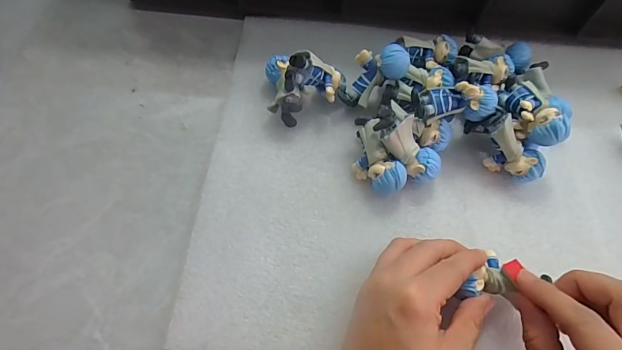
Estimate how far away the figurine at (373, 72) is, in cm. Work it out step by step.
Edges: (340, 99), (405, 48)
Actual span ≈ 6.8 cm
Apparent span = sqrt((405 - 340)^2 + (99 - 48)^2) = 83 px
Focal length ≈ 370 px
Distance = focal length * actual span / apparent span = 370 * 6.8 / 83 = 30.3 cm
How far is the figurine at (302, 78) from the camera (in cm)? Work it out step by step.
Edges: (267, 80), (345, 80)
Actual span ≈ 6.4 cm
Apparent span = 345 - 267 = 78 px
Distance = focal length * actual span / apparent span = 370 * 6.4 / 78 = 30.4 cm
